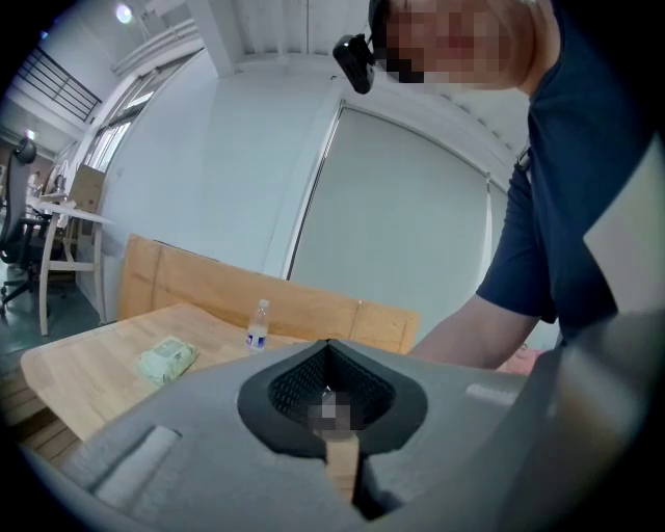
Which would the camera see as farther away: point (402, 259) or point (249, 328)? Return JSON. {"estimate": "point (402, 259)"}
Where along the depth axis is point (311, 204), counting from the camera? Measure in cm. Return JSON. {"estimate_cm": 104.0}
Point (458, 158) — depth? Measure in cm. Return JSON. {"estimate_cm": 120.8}
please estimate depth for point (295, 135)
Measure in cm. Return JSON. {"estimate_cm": 85.3}
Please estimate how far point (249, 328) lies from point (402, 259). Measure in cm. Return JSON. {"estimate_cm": 104.9}
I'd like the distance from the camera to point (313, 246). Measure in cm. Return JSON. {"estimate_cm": 103.5}
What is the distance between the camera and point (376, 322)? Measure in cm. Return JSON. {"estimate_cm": 84.0}
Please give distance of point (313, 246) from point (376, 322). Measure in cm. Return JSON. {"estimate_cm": 61.9}
